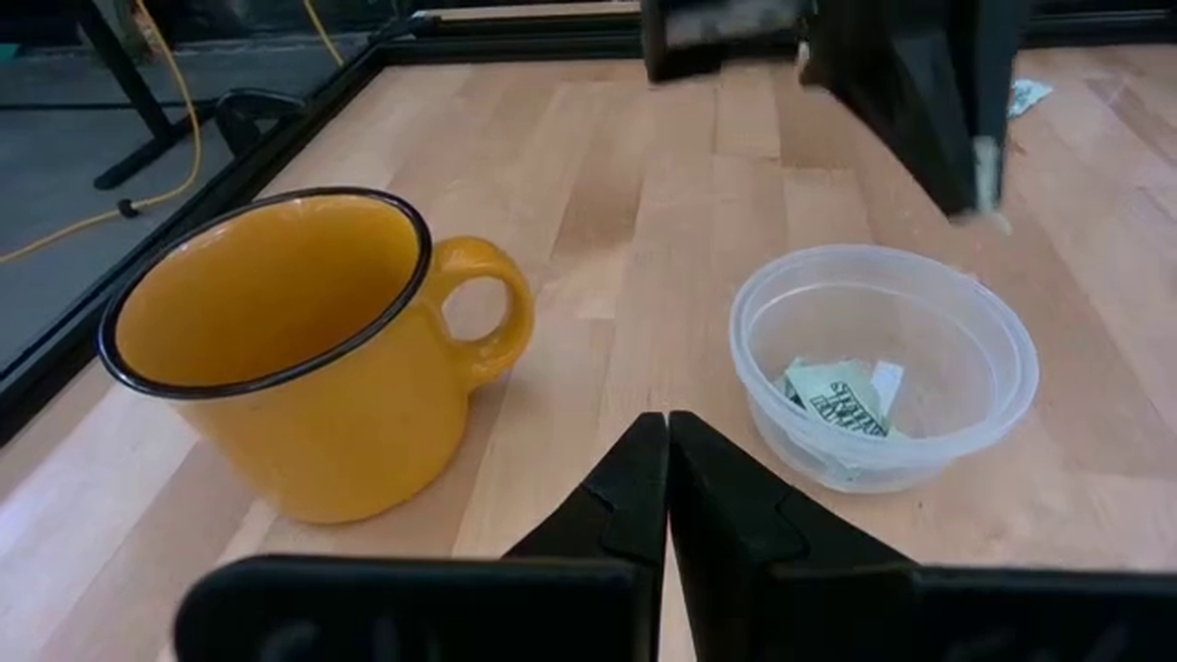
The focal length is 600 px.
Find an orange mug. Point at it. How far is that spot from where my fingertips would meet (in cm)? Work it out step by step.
Where the fingertips would meet: pixel (648, 441), depth ≈ 11.0 cm
Orange mug: pixel (271, 328), depth ≈ 25.9 cm
Ahead = object depth − fingertip depth = 25.9 − 11.0 = 14.9 cm
Right of the fingertips ≈ -15.1 cm
Down from the fingertips ≈ -2.3 cm
Straight-line distance = √(ahead² + right² + down²) = √(14.9² + (-15.1)² + (-2.3)²) = 21.3 cm
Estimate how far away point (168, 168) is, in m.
2.460
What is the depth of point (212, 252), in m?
0.235
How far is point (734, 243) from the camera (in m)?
0.358
